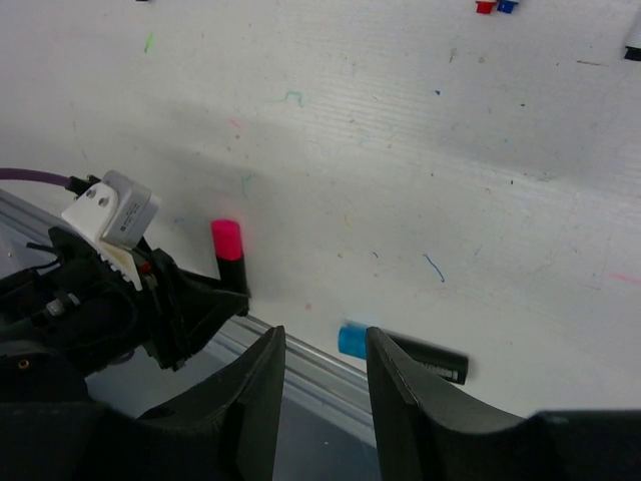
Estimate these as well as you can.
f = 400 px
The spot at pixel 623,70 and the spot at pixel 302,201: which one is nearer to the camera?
It looks like the spot at pixel 623,70 is nearer.
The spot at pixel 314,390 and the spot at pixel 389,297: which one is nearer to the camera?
It looks like the spot at pixel 389,297 is nearer.
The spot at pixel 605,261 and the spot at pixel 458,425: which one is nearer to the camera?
It looks like the spot at pixel 458,425 is nearer.
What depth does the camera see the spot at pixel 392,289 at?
Estimated at 30.3 cm.
